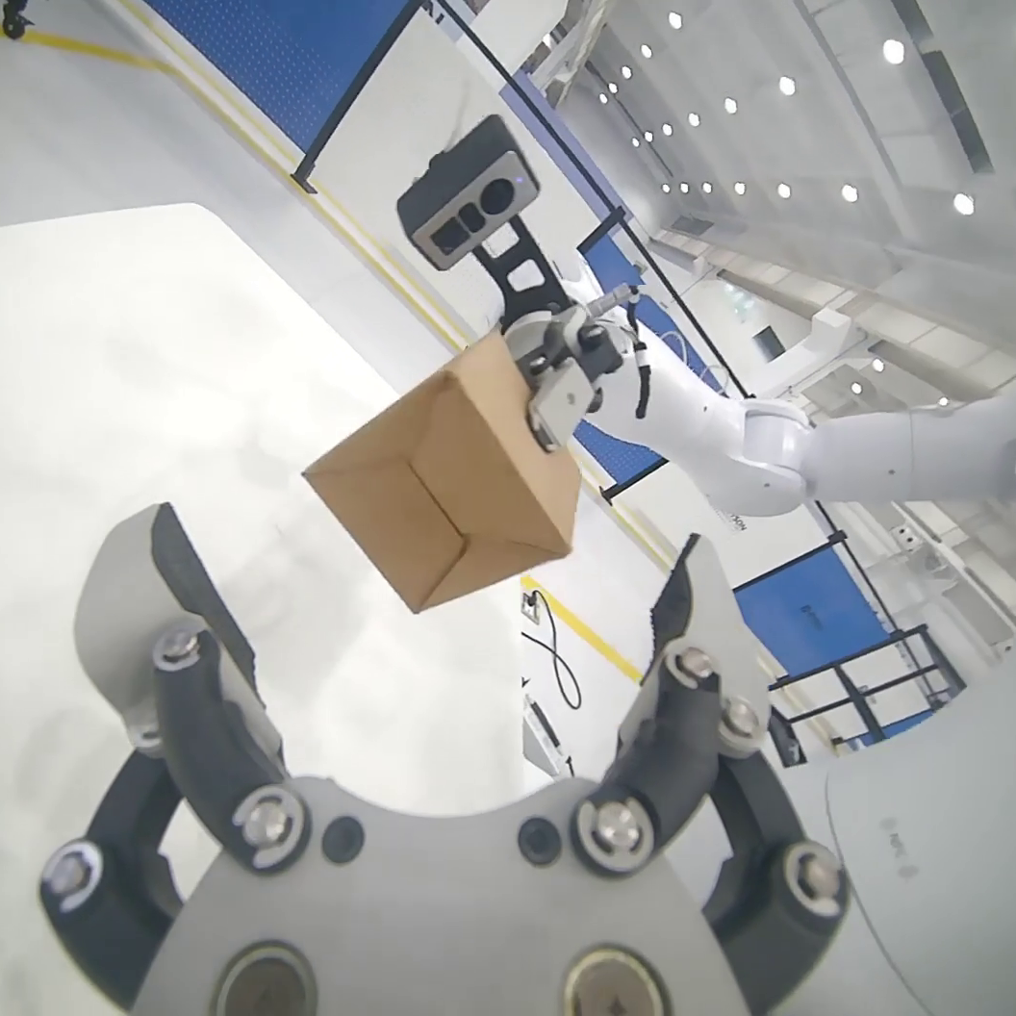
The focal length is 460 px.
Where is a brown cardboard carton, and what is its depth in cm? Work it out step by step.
Pixel: (446, 488)
Edges: (397, 400), (524, 571)
Span in pixels = √((524 − 397)² + (571 − 400)²) = 213 px
Actual span ≈ 7.8 cm
Distance from the camera = focal length × actual span / span in pixels = 460 × 7.8 / 213 = 16.8 cm
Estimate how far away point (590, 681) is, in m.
1.85
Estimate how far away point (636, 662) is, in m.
2.26
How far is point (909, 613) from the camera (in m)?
3.99
